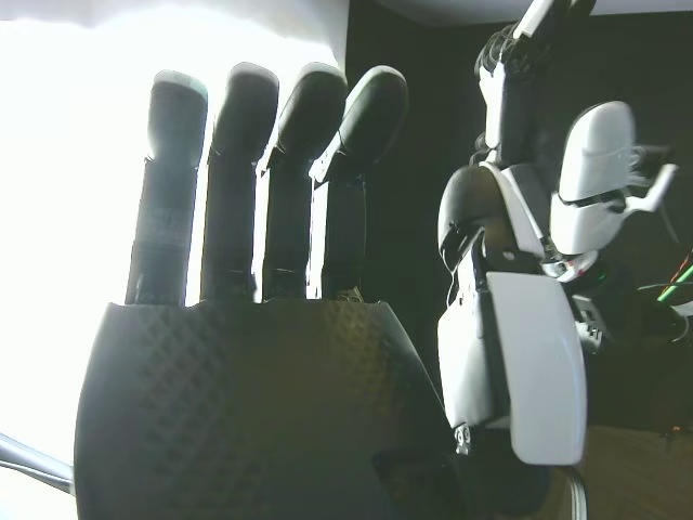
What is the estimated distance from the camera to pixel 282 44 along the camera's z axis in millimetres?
462

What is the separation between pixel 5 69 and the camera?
263mm

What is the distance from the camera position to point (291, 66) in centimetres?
48.1

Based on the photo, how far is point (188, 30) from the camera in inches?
14.76

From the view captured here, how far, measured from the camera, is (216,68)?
1.323ft

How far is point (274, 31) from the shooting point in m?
0.451

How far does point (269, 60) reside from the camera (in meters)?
0.454

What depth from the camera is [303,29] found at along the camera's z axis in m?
0.481

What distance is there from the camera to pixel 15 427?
29.8cm
